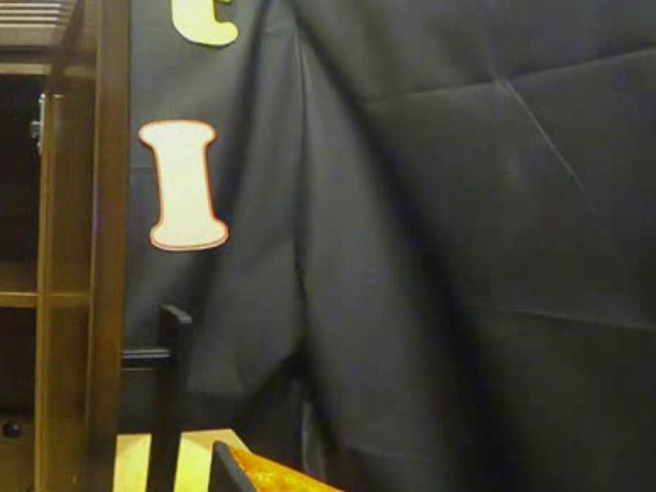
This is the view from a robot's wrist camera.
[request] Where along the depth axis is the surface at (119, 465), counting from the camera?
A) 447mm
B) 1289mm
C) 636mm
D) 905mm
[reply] C
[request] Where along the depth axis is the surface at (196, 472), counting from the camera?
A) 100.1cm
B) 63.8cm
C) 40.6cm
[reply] B
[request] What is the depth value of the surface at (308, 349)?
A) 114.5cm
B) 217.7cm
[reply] A
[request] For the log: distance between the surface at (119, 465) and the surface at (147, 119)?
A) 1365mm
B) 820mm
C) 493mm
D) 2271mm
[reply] B
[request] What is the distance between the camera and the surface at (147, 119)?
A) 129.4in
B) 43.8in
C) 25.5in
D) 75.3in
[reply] B
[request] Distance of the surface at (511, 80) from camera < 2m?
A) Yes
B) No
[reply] A
